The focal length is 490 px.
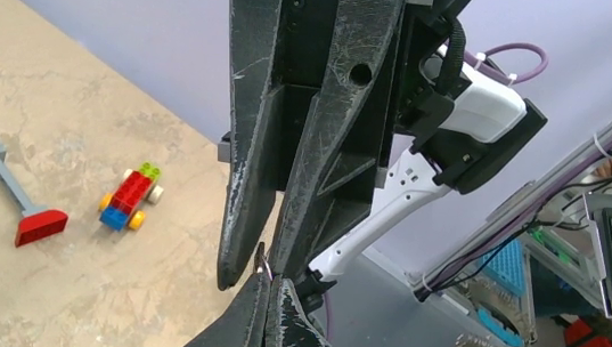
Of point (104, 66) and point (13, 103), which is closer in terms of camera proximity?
point (13, 103)

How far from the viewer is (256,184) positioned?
167 millimetres

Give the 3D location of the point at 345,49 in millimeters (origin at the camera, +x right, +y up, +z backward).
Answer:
(14, 44, -177)

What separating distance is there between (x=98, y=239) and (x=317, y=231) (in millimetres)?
561

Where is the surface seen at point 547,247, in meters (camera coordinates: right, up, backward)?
(0.682, -0.209, -1.378)

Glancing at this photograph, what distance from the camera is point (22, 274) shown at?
57.2 cm

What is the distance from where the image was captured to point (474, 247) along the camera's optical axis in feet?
2.89

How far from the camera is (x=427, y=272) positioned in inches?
37.50

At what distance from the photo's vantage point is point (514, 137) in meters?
0.52

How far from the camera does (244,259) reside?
6.36 inches

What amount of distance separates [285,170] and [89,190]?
597 millimetres

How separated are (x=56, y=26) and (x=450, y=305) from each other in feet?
3.08

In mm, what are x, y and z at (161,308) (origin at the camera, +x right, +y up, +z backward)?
(-194, -181, -642)

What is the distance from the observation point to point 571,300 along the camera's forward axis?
1.52 meters

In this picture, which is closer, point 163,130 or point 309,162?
point 309,162

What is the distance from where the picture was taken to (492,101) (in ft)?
1.55

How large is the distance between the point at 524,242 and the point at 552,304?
0.35m

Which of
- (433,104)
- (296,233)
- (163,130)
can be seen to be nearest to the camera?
(296,233)

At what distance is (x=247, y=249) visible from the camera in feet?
0.54

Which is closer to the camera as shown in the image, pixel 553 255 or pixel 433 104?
pixel 433 104

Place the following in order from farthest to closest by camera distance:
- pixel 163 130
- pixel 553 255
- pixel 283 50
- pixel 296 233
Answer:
1. pixel 553 255
2. pixel 163 130
3. pixel 283 50
4. pixel 296 233

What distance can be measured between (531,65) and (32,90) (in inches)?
30.21

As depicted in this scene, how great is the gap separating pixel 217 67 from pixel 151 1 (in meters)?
0.16
